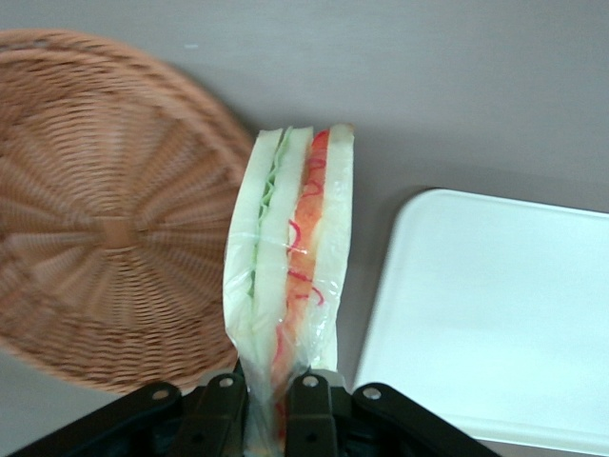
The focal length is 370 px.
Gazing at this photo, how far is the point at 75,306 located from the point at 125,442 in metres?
0.306

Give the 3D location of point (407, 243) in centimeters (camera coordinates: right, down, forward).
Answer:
(8.8, 0.8, 32.1)

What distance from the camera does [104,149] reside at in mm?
288

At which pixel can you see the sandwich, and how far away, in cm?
[290, 276], 14.1 cm

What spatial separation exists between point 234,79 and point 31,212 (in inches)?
8.17

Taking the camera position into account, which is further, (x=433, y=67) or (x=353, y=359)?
(x=353, y=359)

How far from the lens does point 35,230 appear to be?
1.044ft

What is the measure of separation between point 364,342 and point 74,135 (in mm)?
311

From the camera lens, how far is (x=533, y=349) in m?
0.361

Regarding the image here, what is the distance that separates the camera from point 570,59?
0.263m

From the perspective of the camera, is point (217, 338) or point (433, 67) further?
point (217, 338)

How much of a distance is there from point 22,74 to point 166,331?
0.236m

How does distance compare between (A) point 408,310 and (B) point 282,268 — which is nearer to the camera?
(B) point 282,268

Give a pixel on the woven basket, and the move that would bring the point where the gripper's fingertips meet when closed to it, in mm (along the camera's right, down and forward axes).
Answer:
(106,219), offset (-159, -64, 149)

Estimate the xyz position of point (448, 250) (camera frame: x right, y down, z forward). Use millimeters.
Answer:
(124, 15, 323)

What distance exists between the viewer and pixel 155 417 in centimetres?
10.1

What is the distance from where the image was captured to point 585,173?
0.294 metres

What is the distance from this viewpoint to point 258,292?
0.140 m

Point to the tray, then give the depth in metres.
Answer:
[495, 315], 0.347 metres

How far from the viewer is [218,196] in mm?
298
